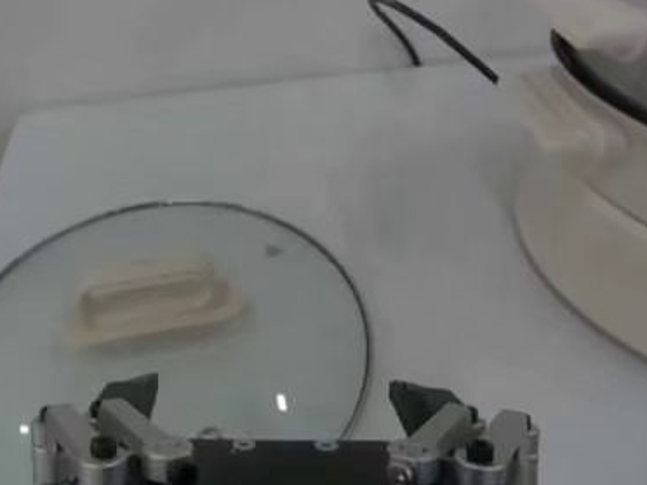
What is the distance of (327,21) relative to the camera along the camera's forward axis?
62.3 centimetres

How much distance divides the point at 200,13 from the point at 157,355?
38.1 centimetres

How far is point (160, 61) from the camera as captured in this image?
59.6cm

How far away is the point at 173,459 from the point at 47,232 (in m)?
0.355

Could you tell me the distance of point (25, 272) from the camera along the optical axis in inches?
15.75

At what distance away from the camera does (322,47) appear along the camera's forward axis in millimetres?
641

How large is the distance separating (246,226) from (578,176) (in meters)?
0.231

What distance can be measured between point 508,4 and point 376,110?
209 millimetres

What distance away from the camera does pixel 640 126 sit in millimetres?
320

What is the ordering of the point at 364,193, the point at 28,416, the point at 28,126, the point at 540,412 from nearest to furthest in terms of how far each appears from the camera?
the point at 28,416
the point at 540,412
the point at 364,193
the point at 28,126

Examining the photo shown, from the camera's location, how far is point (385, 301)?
412 millimetres

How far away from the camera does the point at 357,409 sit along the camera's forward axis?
34.0 centimetres

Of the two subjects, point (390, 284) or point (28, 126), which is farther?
point (28, 126)

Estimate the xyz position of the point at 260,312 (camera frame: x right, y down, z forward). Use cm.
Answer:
(-4.4, 4.7, 38.6)

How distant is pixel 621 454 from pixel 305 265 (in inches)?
8.75

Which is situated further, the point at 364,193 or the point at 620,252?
the point at 364,193

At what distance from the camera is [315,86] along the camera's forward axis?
2.108 feet

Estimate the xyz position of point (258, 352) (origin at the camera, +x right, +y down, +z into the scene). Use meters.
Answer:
(-0.042, 0.070, 0.363)

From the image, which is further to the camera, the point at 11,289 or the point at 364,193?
the point at 364,193

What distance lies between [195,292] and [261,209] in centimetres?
14.8

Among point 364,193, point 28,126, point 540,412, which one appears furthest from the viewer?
point 28,126

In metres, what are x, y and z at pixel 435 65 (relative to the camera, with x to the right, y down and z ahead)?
(0.127, -0.205, 0.690)

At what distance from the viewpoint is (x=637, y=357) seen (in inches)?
15.27
